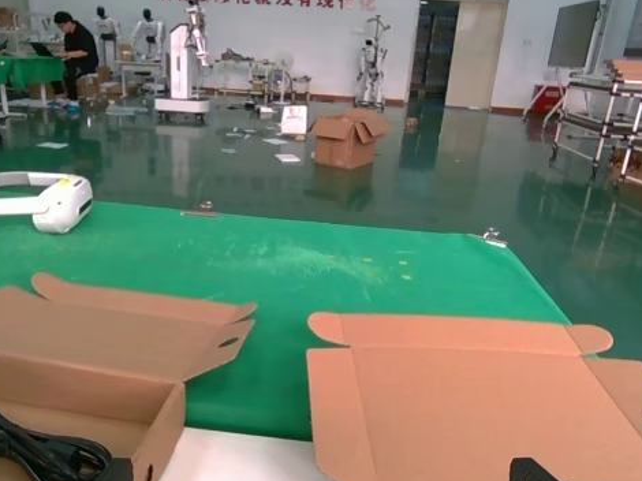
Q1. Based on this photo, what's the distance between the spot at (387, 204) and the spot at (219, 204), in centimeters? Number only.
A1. 112

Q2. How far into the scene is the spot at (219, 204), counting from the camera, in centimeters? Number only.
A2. 340

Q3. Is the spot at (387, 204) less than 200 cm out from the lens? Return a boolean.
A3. False

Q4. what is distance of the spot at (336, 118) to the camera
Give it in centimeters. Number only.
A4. 410

